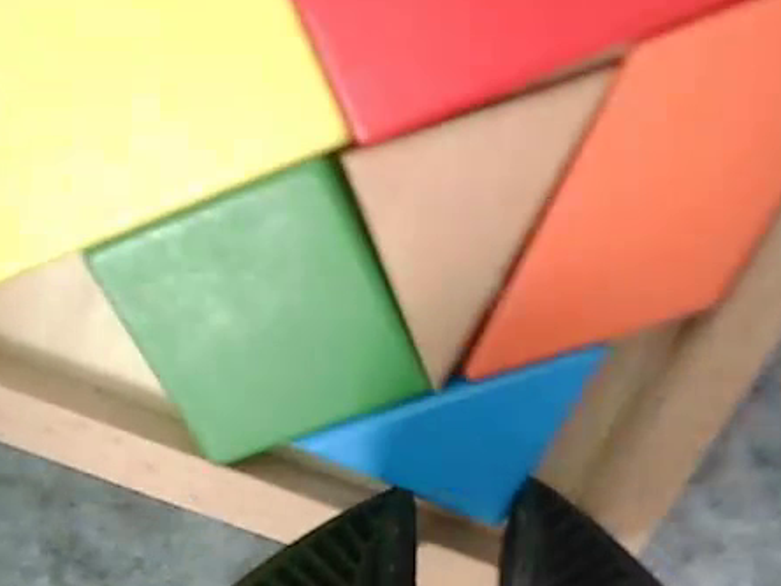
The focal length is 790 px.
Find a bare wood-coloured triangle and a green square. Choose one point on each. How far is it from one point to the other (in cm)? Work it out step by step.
Bare wood-coloured triangle: pixel (461, 217), depth ≈ 10.5 cm
Green square: pixel (261, 305), depth ≈ 11.1 cm
Difference across the image ≈ 3.0 cm
Depth difference = 11.1 - 10.5 = 0.6 cm
Total distance = √(difference across the image² + depth difference²) = √(3.0² + 0.6²) = 3.1 cm
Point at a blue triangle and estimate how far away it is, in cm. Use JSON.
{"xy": [454, 430], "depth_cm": 12.0}
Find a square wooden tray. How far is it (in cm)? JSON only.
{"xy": [734, 358], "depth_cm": 11.3}
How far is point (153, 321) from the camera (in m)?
0.112
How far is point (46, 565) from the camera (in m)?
0.134
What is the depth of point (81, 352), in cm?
12.3
